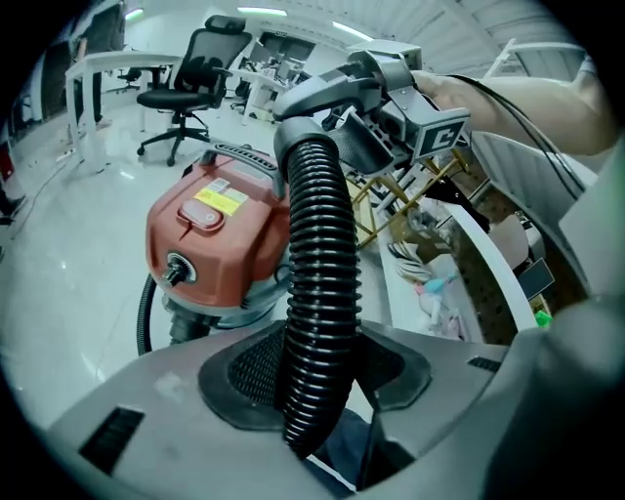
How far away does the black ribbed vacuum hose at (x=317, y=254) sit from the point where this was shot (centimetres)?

Approximately 7.6 centimetres.

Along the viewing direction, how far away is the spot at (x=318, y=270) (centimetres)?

Approximately 7.5 centimetres.

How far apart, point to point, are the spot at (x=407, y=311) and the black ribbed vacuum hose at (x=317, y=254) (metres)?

Approximately 0.709 metres.

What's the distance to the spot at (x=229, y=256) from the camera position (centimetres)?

Approximately 14.9 centimetres.

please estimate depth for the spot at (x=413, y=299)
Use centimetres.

Approximately 63.3 centimetres.

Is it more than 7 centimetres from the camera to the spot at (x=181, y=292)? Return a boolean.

True

